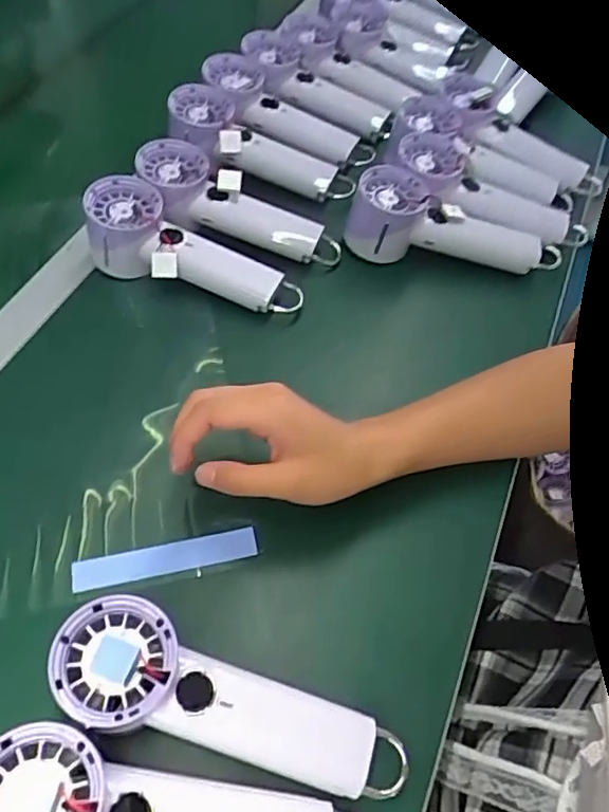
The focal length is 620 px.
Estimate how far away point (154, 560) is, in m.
0.407
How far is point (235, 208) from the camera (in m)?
0.542
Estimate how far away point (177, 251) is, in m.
0.508
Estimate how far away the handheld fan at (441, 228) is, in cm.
57.9
